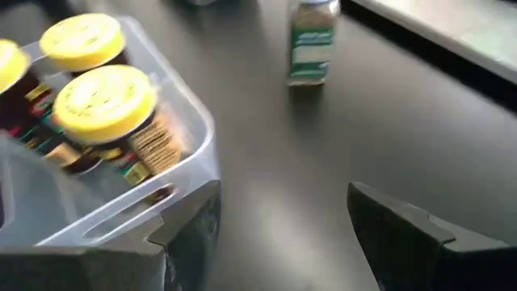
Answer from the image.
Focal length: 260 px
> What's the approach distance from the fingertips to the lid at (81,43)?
9.1 centimeters
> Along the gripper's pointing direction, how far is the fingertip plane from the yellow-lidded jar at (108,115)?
3.8 centimeters
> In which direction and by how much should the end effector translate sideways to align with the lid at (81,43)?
left 13.2 centimeters
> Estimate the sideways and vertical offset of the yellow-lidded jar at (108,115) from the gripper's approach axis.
left 9.2 centimeters, then up 2.3 centimeters
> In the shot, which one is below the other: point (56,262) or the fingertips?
point (56,262)
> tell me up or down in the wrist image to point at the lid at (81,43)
up
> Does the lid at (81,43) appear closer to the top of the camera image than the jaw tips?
yes
